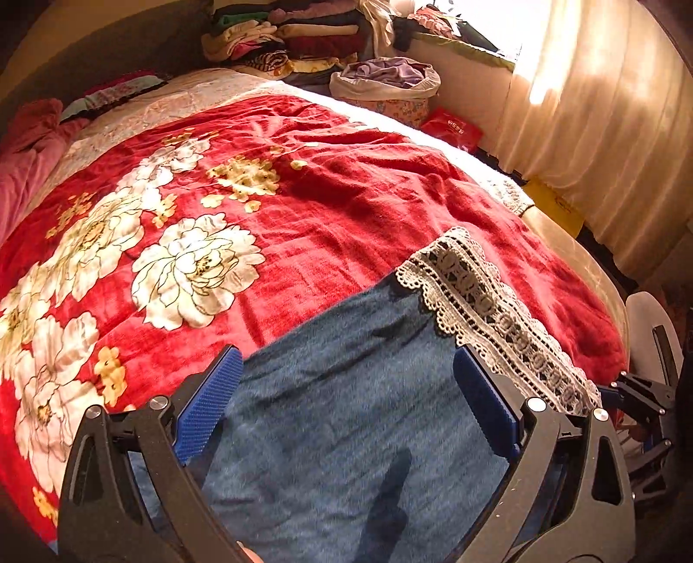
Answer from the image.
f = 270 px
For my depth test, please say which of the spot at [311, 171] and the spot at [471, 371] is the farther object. The spot at [311, 171]
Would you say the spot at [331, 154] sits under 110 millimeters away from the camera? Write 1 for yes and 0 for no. 0
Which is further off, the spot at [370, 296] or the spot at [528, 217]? The spot at [528, 217]
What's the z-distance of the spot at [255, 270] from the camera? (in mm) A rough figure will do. Approximately 187 millimeters
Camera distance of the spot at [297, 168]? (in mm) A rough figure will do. Approximately 253 millimeters
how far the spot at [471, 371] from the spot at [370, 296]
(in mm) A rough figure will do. Approximately 81 millimeters
